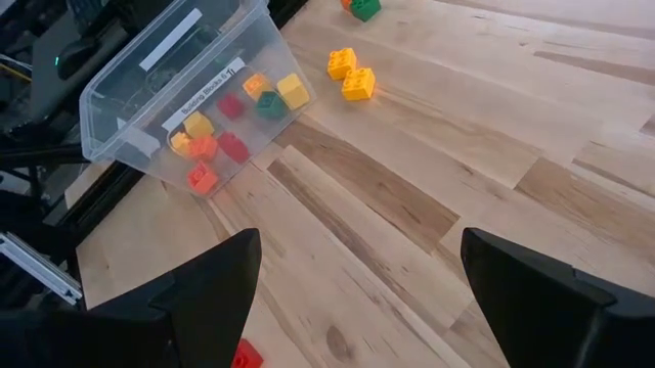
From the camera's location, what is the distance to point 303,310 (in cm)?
31.5

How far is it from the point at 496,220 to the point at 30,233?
24.82 inches

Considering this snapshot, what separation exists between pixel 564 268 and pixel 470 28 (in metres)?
0.383

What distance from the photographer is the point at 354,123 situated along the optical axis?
1.305ft

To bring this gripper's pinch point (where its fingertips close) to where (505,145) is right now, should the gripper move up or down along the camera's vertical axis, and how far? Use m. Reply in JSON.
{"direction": "up", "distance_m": 0.054}

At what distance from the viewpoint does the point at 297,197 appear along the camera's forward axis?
38.4 cm

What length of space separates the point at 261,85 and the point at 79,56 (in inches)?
26.14

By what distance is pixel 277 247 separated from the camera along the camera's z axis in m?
0.363

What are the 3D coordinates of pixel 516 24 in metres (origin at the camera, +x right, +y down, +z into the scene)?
(0.198, -0.174, 0.358)

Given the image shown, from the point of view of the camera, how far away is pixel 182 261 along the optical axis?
421 mm

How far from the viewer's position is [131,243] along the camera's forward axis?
1.603 ft

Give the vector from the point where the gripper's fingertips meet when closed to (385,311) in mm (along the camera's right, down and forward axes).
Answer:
(33, 89, 172)

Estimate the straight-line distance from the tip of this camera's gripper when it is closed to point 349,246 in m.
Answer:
0.220

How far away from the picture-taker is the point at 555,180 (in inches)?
10.57

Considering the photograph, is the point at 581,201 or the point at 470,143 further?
the point at 470,143

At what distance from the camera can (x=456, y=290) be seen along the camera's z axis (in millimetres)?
264

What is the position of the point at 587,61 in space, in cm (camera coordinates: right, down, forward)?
(23.3, -11.2, 30.1)

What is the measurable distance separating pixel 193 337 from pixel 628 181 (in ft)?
1.009

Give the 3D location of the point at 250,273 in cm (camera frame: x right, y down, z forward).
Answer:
(-2.4, 2.6, 9.6)

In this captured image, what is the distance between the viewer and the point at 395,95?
1.273 ft

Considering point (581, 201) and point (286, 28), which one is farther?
point (286, 28)

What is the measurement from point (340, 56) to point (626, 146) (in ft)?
1.031

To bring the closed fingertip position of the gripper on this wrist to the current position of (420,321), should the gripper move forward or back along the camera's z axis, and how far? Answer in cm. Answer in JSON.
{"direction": "forward", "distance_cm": 15.6}

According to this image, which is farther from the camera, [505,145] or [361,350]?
[505,145]

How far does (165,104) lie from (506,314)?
0.342 m

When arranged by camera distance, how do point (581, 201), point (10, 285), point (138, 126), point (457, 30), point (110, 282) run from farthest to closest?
point (10, 285) → point (110, 282) → point (457, 30) → point (138, 126) → point (581, 201)

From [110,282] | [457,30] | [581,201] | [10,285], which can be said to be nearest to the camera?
[581,201]
